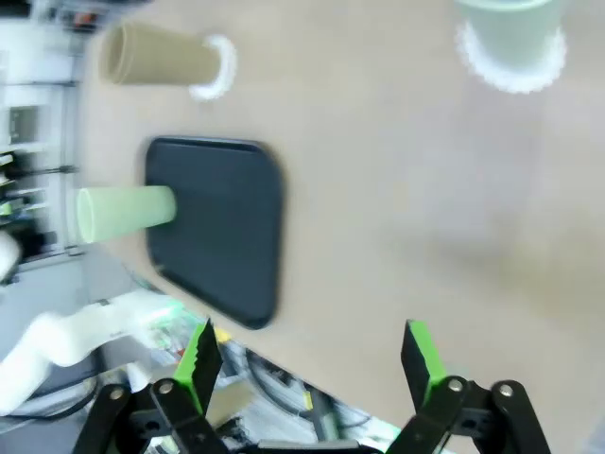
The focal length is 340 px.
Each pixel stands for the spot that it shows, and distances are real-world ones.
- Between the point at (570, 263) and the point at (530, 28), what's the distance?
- 0.211 m
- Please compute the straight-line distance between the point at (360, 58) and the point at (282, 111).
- 0.116 m
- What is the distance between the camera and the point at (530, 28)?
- 0.217 m
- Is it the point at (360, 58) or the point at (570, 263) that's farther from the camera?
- the point at (360, 58)
